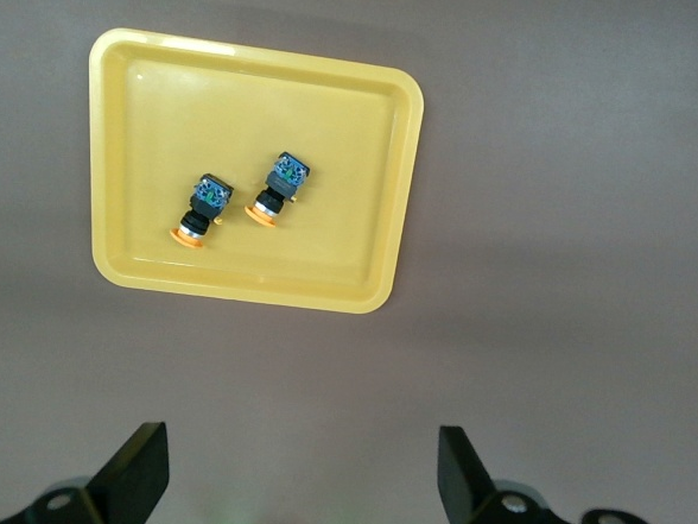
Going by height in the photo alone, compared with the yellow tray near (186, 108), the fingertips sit lower.
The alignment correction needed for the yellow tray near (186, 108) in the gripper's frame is 5.8 inches to the left and 7.5 inches up.
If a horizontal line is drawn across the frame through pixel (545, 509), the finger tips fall above it.
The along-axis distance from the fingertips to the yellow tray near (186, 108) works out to 13.7 inches.
